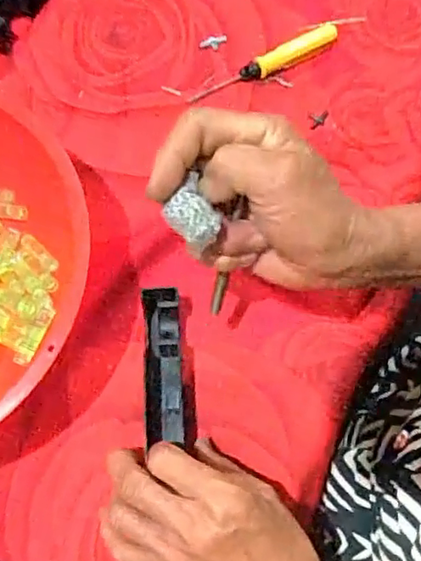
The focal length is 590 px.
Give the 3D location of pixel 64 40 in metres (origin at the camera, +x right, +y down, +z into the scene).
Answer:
(-0.117, -0.187, 0.489)

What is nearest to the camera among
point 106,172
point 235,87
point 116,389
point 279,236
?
point 279,236

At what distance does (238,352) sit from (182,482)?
4.71 inches

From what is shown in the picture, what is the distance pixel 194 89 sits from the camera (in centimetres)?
47.1

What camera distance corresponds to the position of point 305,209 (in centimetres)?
28.6

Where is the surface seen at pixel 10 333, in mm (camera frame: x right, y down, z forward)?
(-127, 35, 364)

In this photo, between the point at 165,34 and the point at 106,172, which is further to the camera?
the point at 165,34

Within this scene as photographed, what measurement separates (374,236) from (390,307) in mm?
124

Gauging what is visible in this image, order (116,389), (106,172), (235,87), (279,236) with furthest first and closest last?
1. (235,87)
2. (106,172)
3. (116,389)
4. (279,236)

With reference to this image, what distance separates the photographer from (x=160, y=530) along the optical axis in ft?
0.938

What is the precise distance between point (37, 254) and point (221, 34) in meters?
0.243

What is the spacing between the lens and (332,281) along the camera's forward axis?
12.61 inches

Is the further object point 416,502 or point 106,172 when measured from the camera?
point 106,172

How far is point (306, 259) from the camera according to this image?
30.2 cm

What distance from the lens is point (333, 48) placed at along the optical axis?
0.491m

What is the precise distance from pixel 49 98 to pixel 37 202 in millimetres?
119

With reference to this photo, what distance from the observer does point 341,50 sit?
1.613 feet

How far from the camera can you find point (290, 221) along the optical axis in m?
0.287

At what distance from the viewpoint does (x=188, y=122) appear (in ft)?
0.965

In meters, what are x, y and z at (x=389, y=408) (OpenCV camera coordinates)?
(0.120, 0.089, 0.399)

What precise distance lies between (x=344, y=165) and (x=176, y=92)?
0.450 ft

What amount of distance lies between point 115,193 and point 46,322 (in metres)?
0.118

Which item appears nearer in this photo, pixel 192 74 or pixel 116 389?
pixel 116 389
